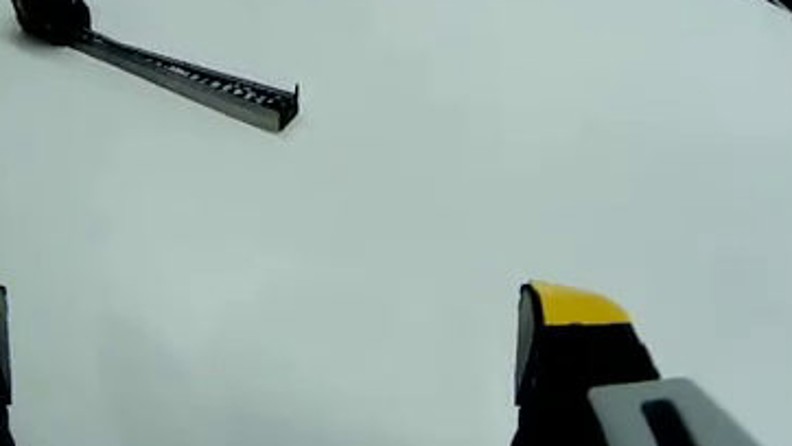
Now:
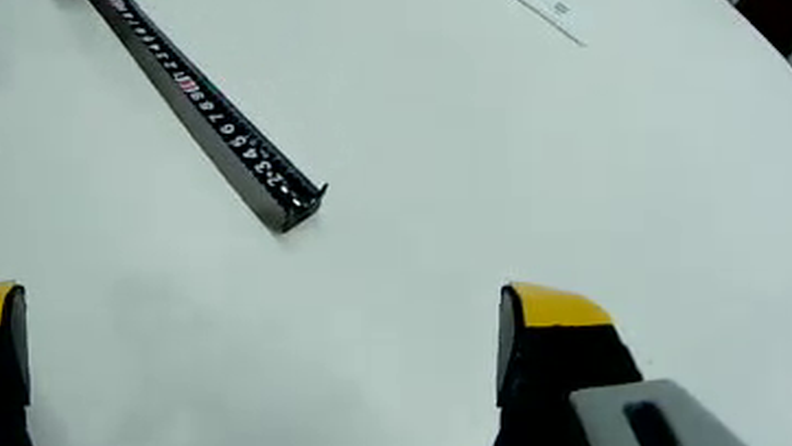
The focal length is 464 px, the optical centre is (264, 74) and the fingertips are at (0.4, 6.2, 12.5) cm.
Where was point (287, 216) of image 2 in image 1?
[280, 119]
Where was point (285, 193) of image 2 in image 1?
[271, 103]
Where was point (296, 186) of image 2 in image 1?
[278, 97]
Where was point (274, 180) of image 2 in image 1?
[260, 99]
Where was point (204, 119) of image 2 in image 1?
[196, 84]
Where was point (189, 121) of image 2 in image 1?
[183, 90]
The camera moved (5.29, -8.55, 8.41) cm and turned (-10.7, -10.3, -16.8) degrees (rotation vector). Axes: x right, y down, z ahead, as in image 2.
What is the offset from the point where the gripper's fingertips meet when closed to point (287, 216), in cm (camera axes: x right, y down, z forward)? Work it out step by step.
Same point in image 1: (280, 119)
Lens distortion: small
Corrected for the turn = (280, 119) rotated by (10.7, 10.3, 16.8) degrees = (363, 48)
Disparity in y = 48 − 216 = -168 px
Pixels from centre = 48 − 74 = -26 px
Depth = (focal length × move down − pixels from centre × move ahead) ÷ disparity = (464 × (-8.55) − (-26) × 8.41) ÷ (-168) = (-3967.2 − (-218.66)) ÷ (-168) = -3748.54 ÷ (-168) = 22.3 cm
Right of the camera ≈ 1.1 cm
Down from the camera ≈ 7.1 cm
Offset = (right, down, depth) − fingertips = (1.1, 7.1, 22.3) − (0.4, 6.2, 12.5) = (0.7, 0.9, 9.8) cm
Between the fingers? no
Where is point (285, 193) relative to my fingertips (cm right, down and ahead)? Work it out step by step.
Same point in image 1: (271, 103)
Lens distortion: small
Corrected for the turn = (271, 103) rotated by (10.7, 10.3, 16.8) degrees = (359, 30)
Disparity in y = 30 − 193 = -163 px
Pixels from centre = 30 − 74 = -44 px
Depth = (focal length × move down − pixels from centre × move ahead) ÷ disparity = (464 × (-8.55) − (-44) × 8.41) ÷ (-163) = (-3967.2 − (-370.04)) ÷ (-163) = -3597.16 ÷ (-163) = 22.1 cm
Right of the camera = (x − centre x) × depth ÷ focal length = (285 − 264) × 22.1 ÷ 464 = 1.0 cm
Down from the camera = (y − centre y) × depth ÷ focal length = (193 − 74) × 22.1 ÷ 464 = 5.7 cm
Offset = (right, down, depth) − fingertips = (1.0, 5.7, 22.1) − (0.4, 6.2, 12.5) = (0.6, -0.5, 9.6) cm
Between the fingers? no
